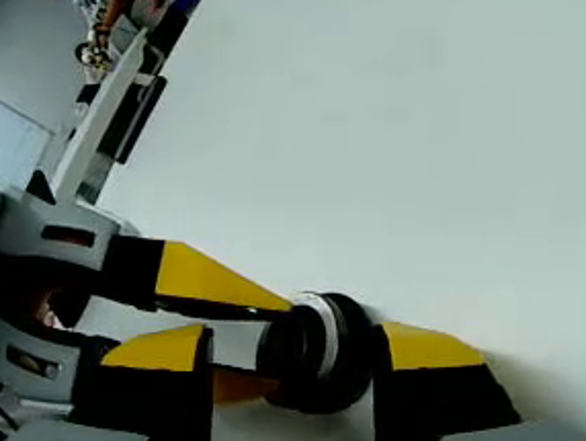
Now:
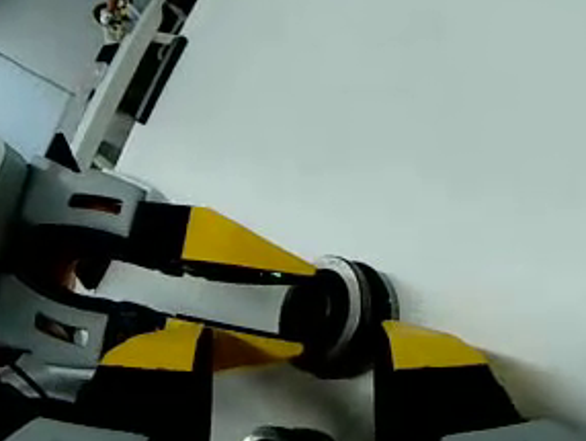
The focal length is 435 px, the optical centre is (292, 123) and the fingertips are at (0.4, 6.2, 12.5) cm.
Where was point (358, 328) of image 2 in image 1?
[334, 363]
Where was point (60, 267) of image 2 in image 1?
[33, 299]
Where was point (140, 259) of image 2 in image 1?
[113, 293]
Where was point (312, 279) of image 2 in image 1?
[288, 315]
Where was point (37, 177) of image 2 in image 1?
[10, 207]
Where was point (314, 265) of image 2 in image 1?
[290, 301]
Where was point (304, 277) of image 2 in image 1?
[280, 313]
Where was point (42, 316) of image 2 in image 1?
[13, 348]
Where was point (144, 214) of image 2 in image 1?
[117, 247]
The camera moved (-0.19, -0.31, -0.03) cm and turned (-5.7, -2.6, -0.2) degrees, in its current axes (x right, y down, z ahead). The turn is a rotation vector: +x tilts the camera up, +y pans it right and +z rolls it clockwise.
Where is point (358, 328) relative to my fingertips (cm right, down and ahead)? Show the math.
Same point in image 1: (334, 363)
Lens distortion: too large to triangulate
Depth ≈ 12.2 cm
Right of the camera ≈ 2.0 cm
Down from the camera ≈ 6.3 cm
Offset = (right, down, depth) - fingertips = (2.0, 6.3, 12.2) - (0.4, 6.2, 12.5) = (1.6, 0.1, -0.3) cm
Between the fingers? yes
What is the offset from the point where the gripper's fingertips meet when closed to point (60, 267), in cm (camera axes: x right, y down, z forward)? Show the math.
Same point in image 1: (33, 299)
Lens distortion: too large to triangulate
Depth ≈ 16.8 cm
Right of the camera ≈ -10.5 cm
Down from the camera ≈ 6.5 cm
Offset = (right, down, depth) - fingertips = (-10.5, 6.5, 16.8) - (0.4, 6.2, 12.5) = (-10.9, 0.3, 4.3) cm
Between the fingers? no
